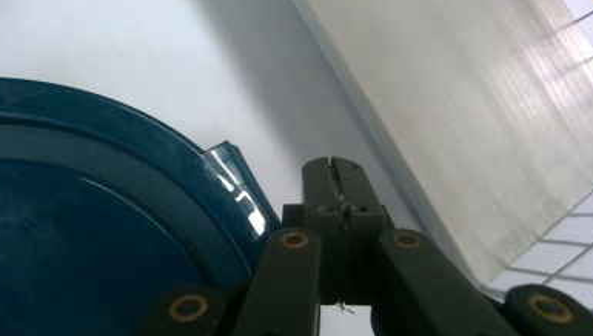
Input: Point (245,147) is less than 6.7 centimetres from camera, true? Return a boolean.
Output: False
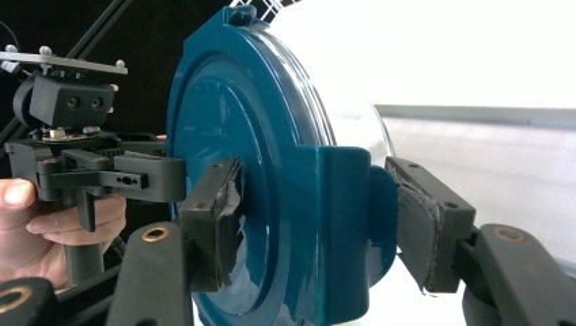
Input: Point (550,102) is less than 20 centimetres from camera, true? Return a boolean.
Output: False
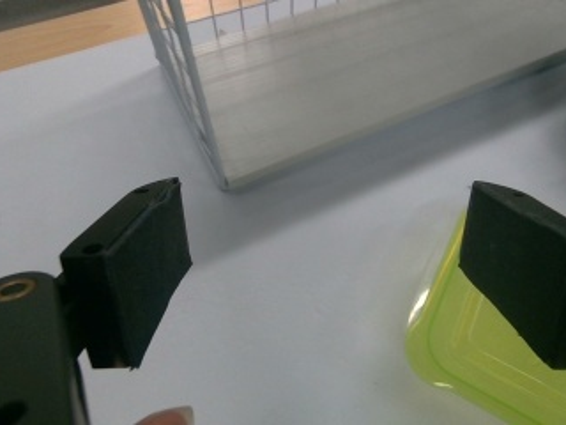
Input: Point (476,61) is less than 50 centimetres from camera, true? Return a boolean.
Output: True
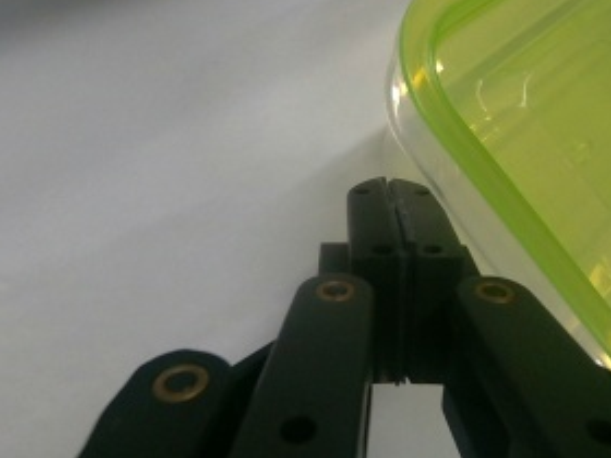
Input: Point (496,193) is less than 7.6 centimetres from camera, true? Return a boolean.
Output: False
